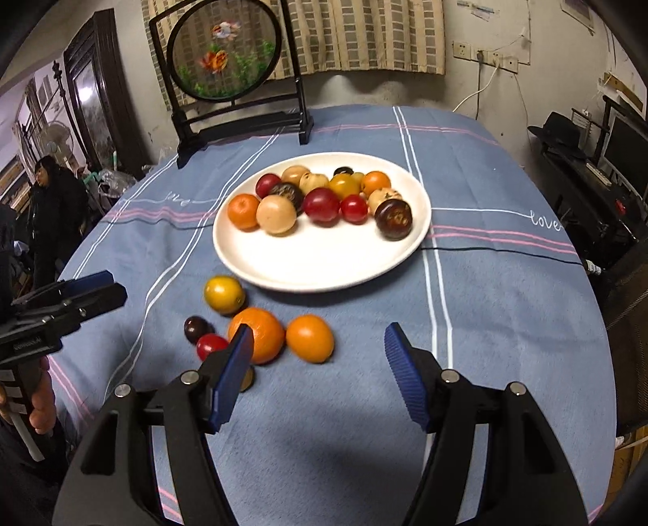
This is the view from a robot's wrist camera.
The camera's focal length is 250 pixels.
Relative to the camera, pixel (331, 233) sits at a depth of 0.282 m.
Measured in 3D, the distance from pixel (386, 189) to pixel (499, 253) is 0.149 m.
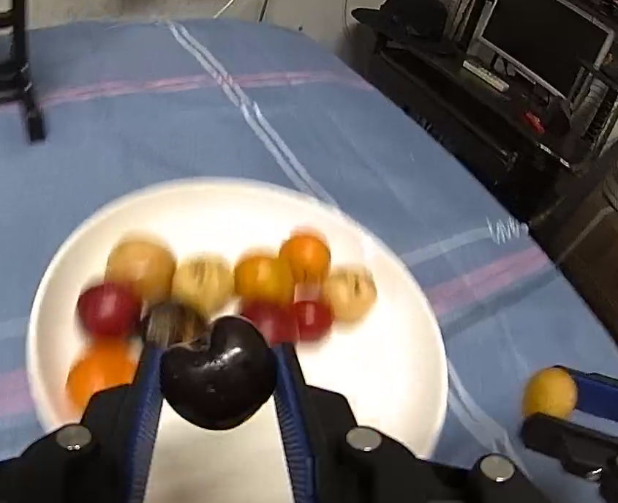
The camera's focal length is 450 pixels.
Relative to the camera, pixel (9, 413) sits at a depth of 0.195 m.
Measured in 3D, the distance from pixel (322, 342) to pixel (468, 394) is 0.120 m.
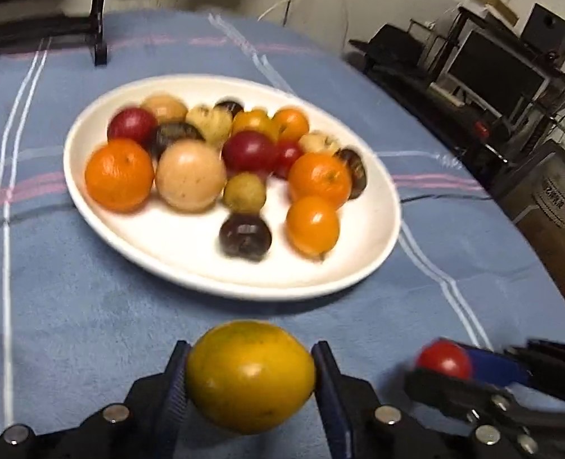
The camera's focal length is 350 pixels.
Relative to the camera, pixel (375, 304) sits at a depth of 0.225 m.
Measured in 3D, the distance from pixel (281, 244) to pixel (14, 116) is 0.284 m.
